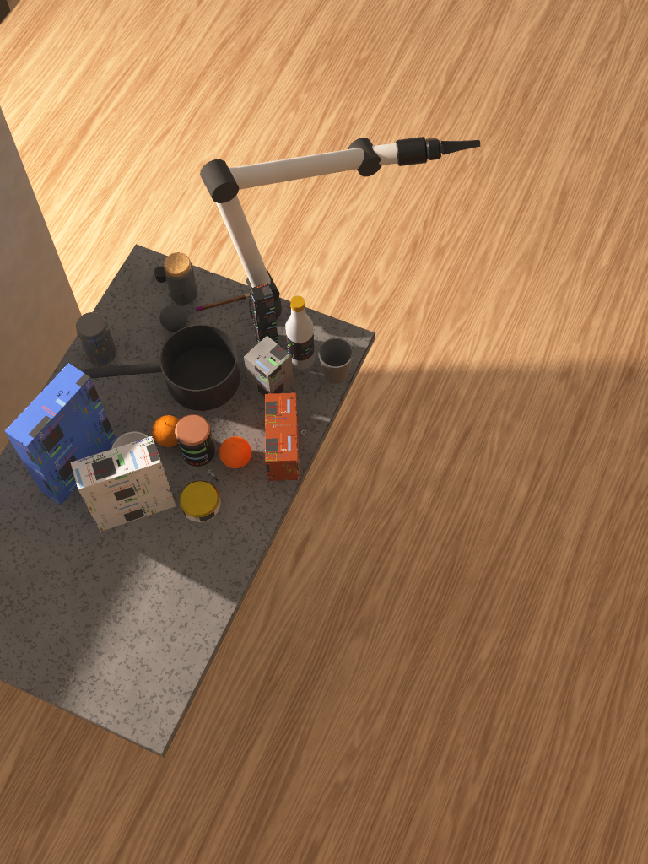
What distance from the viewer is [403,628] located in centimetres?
314.6

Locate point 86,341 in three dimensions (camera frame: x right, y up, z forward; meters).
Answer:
(-0.521, 0.199, 2.447)

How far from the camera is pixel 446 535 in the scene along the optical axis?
327.0 centimetres

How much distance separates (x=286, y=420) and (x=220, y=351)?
29.3 cm

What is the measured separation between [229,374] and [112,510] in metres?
0.43

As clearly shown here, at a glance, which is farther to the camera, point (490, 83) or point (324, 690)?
point (490, 83)

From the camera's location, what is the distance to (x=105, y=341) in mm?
2469

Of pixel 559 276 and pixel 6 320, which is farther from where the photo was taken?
pixel 559 276

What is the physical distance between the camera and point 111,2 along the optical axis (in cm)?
429.5

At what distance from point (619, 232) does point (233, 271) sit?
4.284ft

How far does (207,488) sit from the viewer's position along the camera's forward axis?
235.8cm

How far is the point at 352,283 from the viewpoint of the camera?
3681 millimetres

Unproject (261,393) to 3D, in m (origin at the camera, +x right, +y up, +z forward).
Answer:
(-0.138, 0.086, 2.484)

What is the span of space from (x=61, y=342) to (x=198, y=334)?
79.1 centimetres

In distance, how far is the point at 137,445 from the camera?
2202mm

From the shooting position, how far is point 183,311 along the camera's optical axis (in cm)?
254.2

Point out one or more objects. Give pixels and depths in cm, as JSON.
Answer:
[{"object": "box", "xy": [61, 431], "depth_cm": 221.3}]

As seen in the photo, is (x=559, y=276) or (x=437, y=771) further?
(x=559, y=276)
